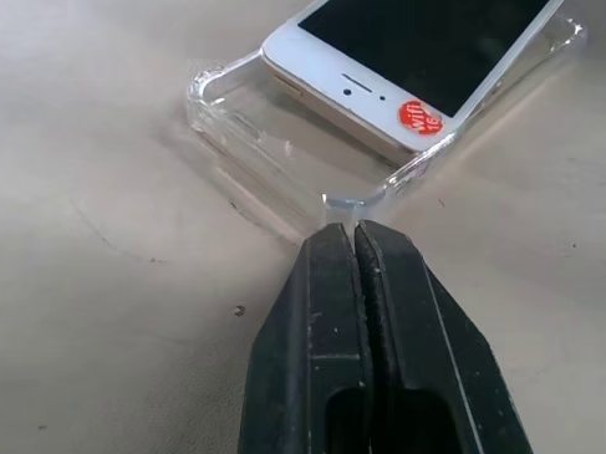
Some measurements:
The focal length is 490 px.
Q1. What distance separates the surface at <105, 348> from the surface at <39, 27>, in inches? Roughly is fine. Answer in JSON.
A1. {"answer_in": 4}

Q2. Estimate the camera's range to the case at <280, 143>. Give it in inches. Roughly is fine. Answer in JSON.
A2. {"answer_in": 5}

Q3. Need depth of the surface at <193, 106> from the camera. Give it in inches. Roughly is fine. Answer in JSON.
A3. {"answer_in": 5}

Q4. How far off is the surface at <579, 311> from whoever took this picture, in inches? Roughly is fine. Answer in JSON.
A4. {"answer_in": 4}

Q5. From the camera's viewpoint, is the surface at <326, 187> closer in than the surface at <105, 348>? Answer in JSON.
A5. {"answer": false}

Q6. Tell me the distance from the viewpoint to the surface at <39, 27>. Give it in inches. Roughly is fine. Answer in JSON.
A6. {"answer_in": 6}

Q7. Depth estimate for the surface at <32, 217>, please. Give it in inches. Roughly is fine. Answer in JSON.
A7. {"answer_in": 4}

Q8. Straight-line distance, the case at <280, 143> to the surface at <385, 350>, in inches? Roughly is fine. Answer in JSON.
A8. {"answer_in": 3}

